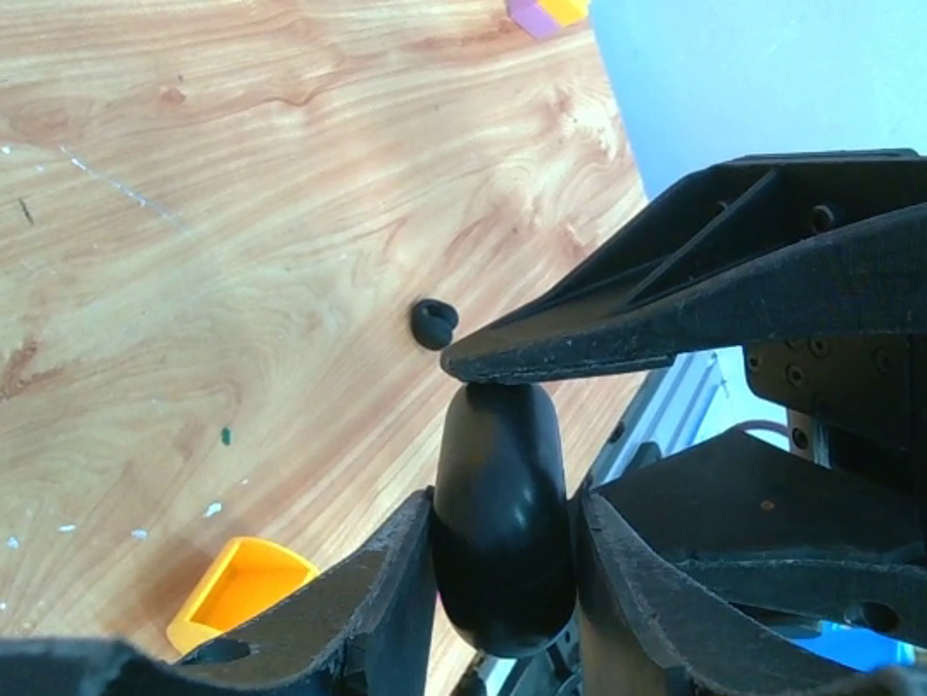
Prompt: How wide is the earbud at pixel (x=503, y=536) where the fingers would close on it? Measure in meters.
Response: Approx. 0.02 m

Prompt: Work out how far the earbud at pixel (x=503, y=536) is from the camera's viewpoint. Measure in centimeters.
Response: Approx. 12 cm

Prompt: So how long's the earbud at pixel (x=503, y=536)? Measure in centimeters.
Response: Approx. 5 cm

